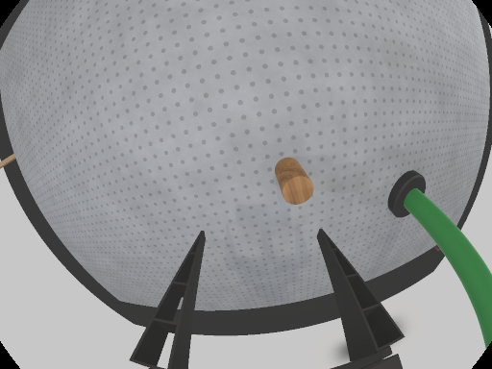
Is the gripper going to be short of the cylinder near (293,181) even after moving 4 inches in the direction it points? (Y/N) N
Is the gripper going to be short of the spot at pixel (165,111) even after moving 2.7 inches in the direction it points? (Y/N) Y
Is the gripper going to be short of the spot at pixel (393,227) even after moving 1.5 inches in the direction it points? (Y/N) Y
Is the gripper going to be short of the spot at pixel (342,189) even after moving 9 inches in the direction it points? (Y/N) N
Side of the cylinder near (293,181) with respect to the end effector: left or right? Right
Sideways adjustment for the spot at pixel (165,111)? 106 millimeters left
